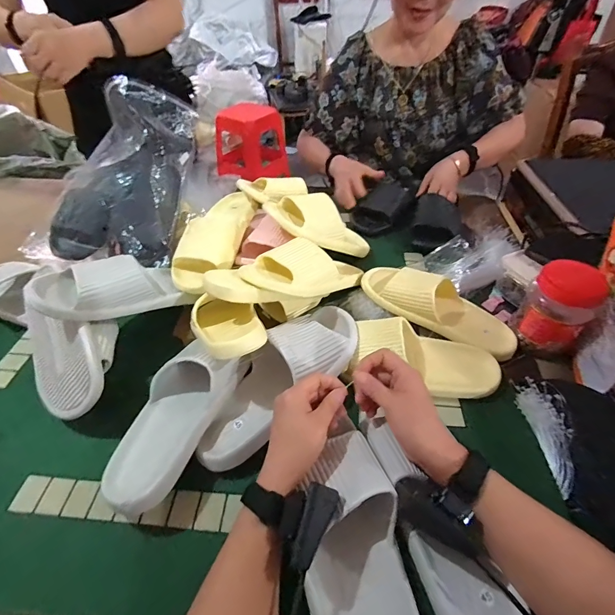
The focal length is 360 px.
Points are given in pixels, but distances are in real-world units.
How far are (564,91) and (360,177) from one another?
0.85 meters

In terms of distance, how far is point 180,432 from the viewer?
0.43 metres

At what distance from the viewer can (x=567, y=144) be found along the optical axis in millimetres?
1097

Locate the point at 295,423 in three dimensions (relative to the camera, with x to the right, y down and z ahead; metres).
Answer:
(-0.013, 0.125, 0.384)

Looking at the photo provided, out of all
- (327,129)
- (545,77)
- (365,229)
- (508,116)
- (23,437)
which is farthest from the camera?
(545,77)

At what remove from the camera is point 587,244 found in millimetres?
642

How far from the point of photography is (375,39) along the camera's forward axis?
35.32 inches

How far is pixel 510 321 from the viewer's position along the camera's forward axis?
24.01 inches

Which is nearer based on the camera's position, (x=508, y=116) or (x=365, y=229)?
(x=365, y=229)

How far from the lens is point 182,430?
1.417 feet

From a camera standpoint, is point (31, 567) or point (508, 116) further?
point (508, 116)

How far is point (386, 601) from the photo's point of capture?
0.34 metres

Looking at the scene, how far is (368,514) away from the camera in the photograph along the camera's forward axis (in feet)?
1.25

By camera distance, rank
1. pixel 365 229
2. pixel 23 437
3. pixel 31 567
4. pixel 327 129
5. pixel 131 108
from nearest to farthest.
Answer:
1. pixel 31 567
2. pixel 23 437
3. pixel 131 108
4. pixel 365 229
5. pixel 327 129

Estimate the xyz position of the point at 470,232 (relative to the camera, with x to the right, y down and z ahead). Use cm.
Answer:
(37.1, -17.2, 81.3)

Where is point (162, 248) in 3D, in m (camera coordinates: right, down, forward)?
(-0.271, -0.111, 0.668)

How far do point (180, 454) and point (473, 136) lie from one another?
1.00 metres

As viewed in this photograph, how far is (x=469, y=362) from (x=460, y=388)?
43 mm

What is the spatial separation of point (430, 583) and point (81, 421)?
46.3 cm

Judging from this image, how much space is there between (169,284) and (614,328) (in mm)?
665

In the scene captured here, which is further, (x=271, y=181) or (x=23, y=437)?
(x=271, y=181)

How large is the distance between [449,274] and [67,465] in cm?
67.4

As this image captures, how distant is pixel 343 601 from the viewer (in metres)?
0.34
